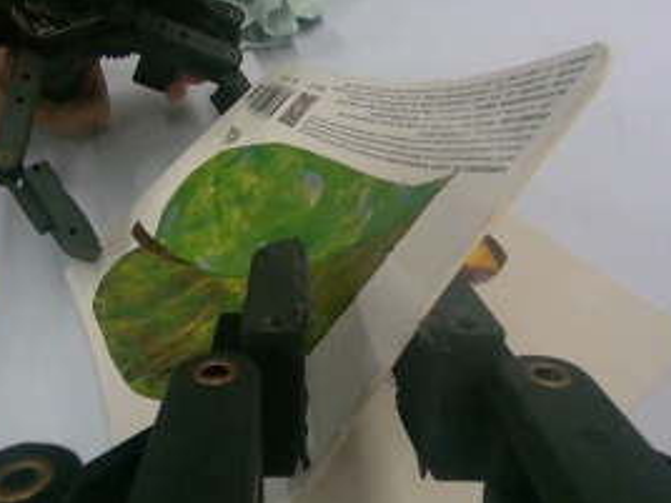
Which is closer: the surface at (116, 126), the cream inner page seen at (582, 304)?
The cream inner page seen at (582, 304).
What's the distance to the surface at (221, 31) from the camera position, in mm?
256 mm.
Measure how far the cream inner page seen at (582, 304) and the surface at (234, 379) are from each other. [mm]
159 mm.
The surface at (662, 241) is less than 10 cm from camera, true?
No.
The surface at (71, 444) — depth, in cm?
18.6 cm.
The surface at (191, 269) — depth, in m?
0.196 m.
